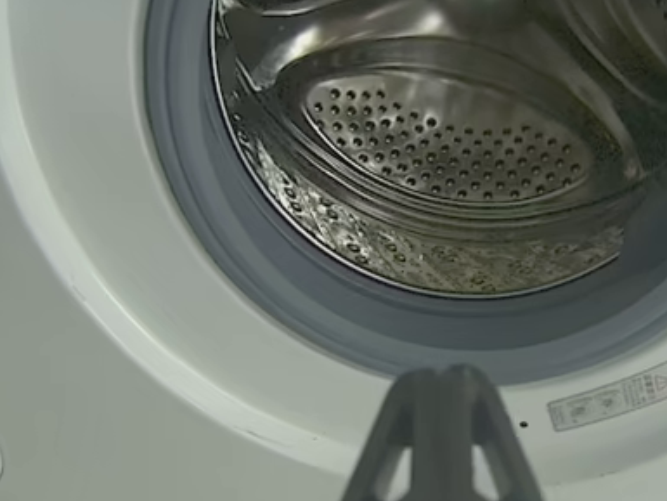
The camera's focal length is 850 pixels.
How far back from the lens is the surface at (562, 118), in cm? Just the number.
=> 82.6
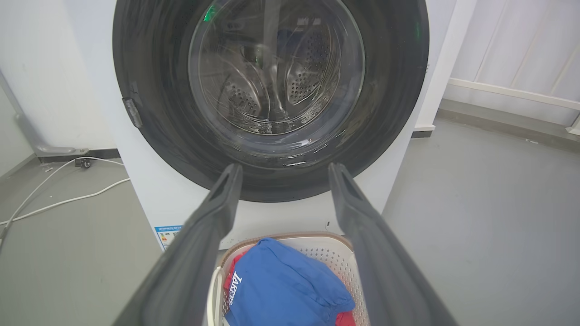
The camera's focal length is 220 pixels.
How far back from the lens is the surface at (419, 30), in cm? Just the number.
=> 32.9
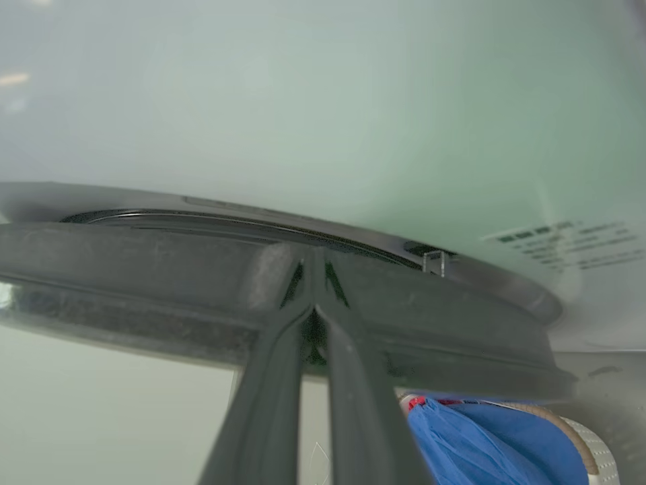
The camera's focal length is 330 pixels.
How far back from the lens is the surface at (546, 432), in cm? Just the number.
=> 44.6
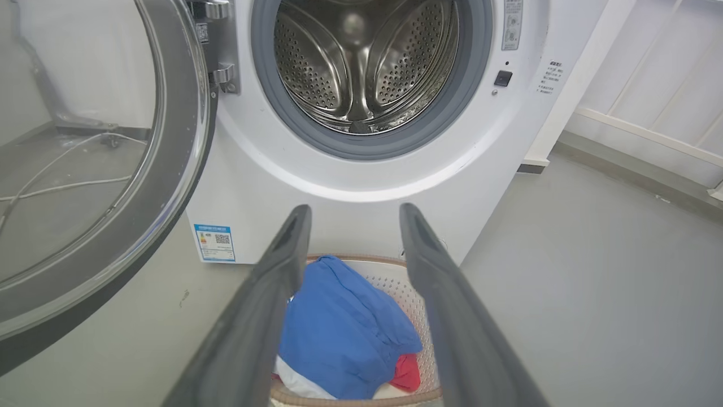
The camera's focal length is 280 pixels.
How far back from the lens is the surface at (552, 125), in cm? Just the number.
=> 115.8
